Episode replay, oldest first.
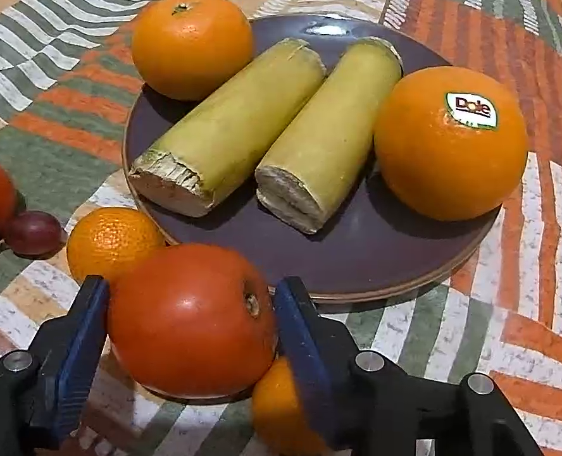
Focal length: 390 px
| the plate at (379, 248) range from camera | 15cm |
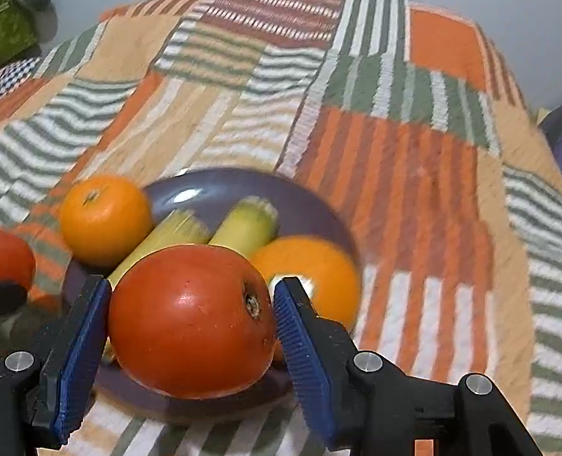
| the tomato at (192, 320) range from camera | 9cm |
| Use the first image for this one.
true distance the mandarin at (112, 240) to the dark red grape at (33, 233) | 5cm |
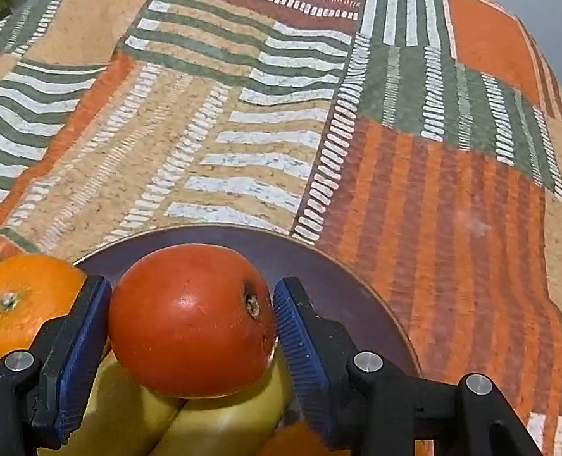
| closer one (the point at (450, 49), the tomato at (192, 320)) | The tomato at (192, 320) |
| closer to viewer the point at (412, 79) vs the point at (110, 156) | The point at (110, 156) |
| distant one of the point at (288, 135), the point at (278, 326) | The point at (288, 135) |
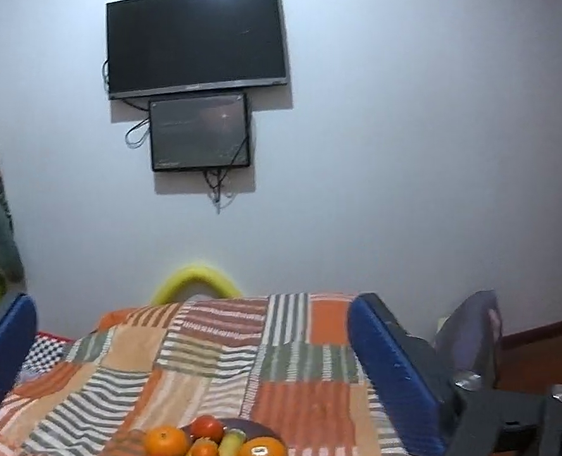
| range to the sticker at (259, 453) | 43cm |
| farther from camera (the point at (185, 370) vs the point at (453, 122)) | The point at (453, 122) |
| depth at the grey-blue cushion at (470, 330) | 144cm |
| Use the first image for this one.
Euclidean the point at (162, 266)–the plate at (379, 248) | 9cm |
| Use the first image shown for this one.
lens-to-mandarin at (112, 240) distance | 12cm |
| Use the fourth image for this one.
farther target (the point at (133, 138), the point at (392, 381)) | The point at (133, 138) |
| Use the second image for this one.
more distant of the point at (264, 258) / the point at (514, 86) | The point at (514, 86) |
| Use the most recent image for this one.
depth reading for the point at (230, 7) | 136cm |
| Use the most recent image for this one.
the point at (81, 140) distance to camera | 150cm |
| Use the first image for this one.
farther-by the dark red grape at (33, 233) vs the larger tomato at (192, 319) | 4cm |
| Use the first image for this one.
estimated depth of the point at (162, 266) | 10cm |
